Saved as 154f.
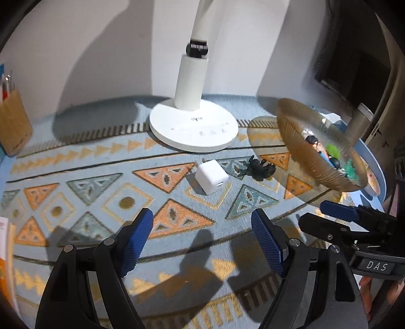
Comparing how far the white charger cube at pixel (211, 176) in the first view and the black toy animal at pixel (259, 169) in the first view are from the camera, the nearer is the white charger cube.
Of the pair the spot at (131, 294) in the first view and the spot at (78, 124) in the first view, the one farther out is the spot at (78, 124) in the first view.
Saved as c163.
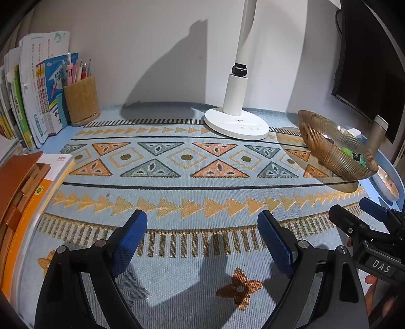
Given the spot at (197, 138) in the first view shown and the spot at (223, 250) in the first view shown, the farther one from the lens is the spot at (197, 138) in the first view shown.
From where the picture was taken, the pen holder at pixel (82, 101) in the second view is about 28 centimetres away.
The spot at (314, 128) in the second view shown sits 37 centimetres from the camera.
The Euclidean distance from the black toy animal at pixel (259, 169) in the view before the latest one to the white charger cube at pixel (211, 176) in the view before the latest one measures 8 centimetres.
